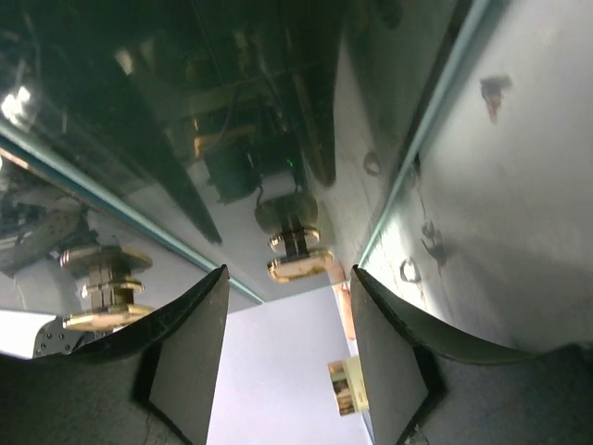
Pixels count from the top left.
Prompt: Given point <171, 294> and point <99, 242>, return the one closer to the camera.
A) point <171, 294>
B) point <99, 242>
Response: B)

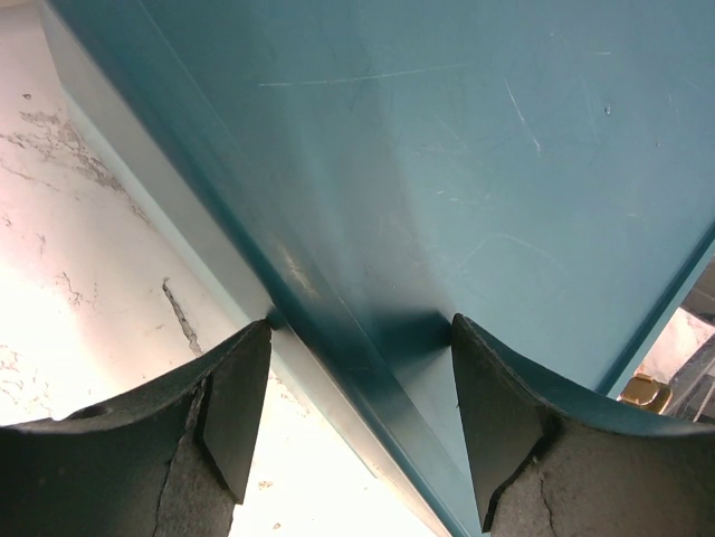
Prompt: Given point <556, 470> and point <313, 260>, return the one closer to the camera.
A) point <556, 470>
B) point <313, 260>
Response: A)

